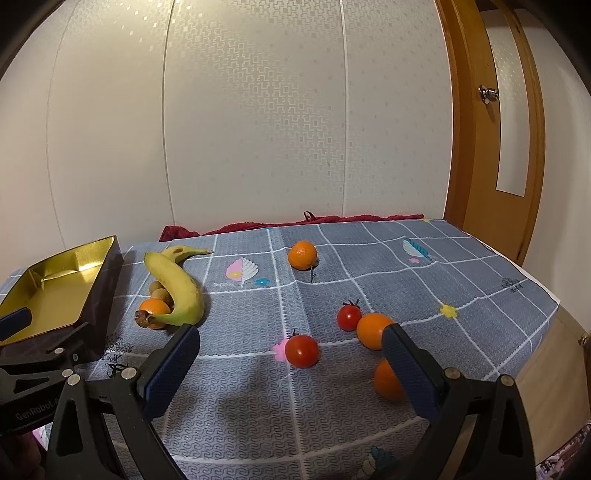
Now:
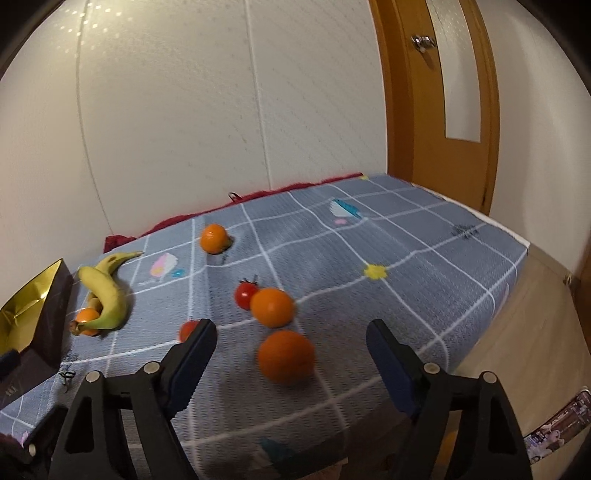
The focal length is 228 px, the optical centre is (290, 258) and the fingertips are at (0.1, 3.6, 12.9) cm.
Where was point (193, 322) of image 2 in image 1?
[298, 336]
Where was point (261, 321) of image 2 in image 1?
[363, 342]
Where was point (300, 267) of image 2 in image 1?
[388, 298]
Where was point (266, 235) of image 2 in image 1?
[349, 261]
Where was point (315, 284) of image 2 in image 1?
[404, 315]
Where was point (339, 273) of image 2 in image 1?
[421, 308]
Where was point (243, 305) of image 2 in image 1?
[345, 326]
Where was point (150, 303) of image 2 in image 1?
[231, 307]
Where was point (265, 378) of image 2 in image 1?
[373, 394]
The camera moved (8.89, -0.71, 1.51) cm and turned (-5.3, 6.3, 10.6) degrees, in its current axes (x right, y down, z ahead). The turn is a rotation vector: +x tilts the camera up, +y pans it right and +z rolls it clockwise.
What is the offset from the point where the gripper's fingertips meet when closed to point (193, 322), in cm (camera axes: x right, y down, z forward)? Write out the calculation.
Same point in image 1: (298, 336)
Lens distortion: too large to triangulate
Depth ≈ 18.6 cm
Right of the camera ≈ -8.7 cm
Down from the camera ≈ 5.7 cm
From the fingertips = (right, down, depth) - fingertips = (-8.7, 5.7, 18.6) - (0.1, 3.6, 12.9) = (-8.8, 2.1, 5.7) cm
If I closed now, would that point be between the fingertips? no
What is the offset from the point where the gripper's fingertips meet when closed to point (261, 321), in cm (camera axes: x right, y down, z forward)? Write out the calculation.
Same point in image 1: (363, 342)
Lens distortion: too large to triangulate
Depth ≈ 19.5 cm
Right of the camera ≈ -2.6 cm
Down from the camera ≈ 5.5 cm
From the fingertips = (right, down, depth) - fingertips = (-2.6, 5.5, 19.5) - (0.1, 3.6, 12.9) = (-2.7, 1.9, 6.6) cm
If I closed now, would that point be between the fingertips? no
